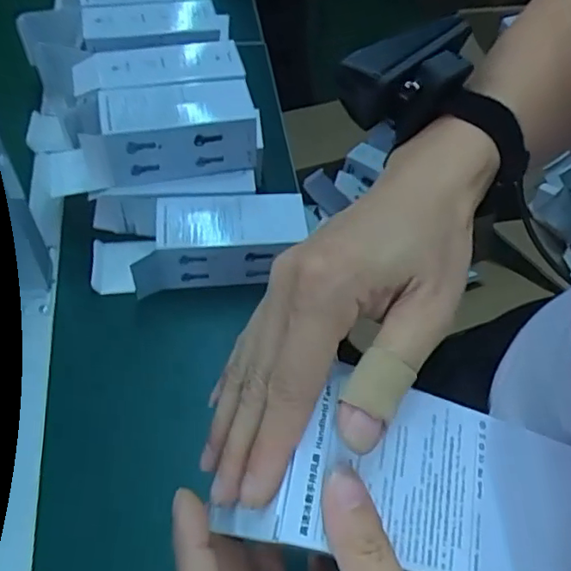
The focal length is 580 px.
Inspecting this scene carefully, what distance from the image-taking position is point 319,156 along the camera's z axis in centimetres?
132.4

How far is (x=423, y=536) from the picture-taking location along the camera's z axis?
0.230 meters

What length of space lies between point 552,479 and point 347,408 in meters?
0.120

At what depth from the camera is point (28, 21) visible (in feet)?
2.181

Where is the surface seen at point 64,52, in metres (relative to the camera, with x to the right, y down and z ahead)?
(-0.244, -0.257, 0.639)

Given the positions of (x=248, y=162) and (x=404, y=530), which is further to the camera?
(x=248, y=162)

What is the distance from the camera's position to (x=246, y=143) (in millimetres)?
620

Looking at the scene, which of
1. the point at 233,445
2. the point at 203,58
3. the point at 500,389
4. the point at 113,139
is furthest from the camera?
the point at 203,58

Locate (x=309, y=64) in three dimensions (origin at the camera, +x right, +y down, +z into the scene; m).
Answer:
(0.061, -0.574, 1.510)

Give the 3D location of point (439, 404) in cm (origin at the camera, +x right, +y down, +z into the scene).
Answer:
(6.8, 5.2, 25.5)

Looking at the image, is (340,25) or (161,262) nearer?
(161,262)

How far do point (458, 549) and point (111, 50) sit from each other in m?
0.607

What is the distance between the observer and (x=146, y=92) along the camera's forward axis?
2.001ft

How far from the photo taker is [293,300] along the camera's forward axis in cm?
21.5

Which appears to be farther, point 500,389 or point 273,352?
point 500,389

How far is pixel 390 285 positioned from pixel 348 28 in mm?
1459

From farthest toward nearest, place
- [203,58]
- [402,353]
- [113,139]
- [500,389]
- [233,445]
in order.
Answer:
[203,58], [113,139], [500,389], [233,445], [402,353]

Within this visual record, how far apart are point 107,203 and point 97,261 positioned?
0.066 meters

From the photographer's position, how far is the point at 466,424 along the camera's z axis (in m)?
0.257

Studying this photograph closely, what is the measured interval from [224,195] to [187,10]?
227mm

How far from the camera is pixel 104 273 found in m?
0.638

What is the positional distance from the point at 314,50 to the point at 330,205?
53.3 cm

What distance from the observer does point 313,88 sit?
5.169 feet
